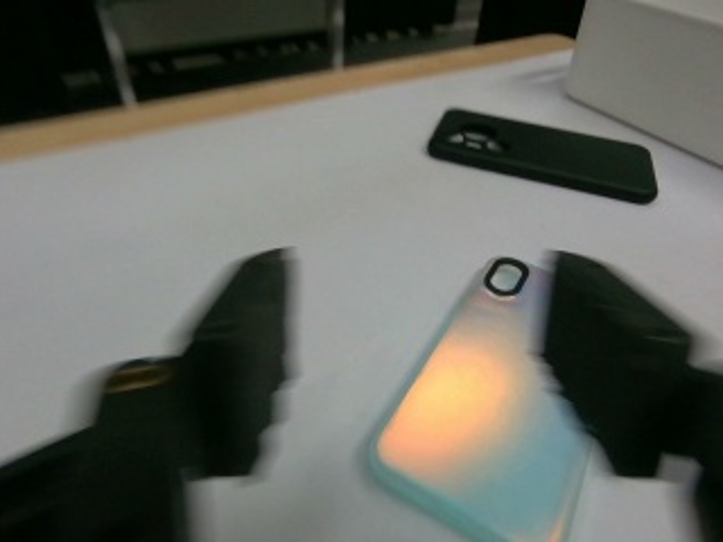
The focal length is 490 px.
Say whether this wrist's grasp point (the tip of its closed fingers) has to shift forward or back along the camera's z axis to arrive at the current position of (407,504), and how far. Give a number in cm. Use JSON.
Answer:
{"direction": "forward", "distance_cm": 6.5}

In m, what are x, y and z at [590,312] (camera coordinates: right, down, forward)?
(0.038, 0.007, 0.080)

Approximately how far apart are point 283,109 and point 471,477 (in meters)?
0.332

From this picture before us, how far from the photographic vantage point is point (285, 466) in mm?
187

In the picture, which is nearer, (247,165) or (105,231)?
(105,231)

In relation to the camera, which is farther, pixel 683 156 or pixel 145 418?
pixel 683 156

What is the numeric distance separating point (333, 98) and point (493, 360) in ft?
0.987

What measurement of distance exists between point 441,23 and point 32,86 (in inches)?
76.07

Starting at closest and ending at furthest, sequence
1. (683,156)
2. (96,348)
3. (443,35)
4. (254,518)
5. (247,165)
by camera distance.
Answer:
(254,518) → (96,348) → (247,165) → (683,156) → (443,35)

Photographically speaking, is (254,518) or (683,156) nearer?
(254,518)

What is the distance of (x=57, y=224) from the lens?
287mm

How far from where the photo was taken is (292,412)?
0.671 feet

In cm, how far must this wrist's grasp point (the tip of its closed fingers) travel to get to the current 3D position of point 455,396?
11.4

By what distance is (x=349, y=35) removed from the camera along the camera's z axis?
2348 mm

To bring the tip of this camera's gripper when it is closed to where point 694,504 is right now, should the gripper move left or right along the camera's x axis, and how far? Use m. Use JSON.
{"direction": "right", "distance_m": 0.031}

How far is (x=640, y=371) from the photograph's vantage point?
2.69 inches

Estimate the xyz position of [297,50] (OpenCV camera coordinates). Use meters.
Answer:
(-0.290, -0.995, 2.221)

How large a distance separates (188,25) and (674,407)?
5.889 feet

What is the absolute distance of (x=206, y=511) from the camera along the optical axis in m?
0.174

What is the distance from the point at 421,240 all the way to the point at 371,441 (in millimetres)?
134

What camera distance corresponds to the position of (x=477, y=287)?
10.43 inches

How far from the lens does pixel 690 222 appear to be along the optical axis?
0.323 meters

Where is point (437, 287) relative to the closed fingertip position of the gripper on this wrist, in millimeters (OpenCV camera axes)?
(29, 1, 150)

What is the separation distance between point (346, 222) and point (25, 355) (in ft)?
0.577

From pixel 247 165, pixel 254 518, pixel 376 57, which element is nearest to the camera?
pixel 254 518

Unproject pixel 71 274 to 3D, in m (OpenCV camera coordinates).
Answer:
(-0.151, 0.002, 0.257)

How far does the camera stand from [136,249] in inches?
10.83
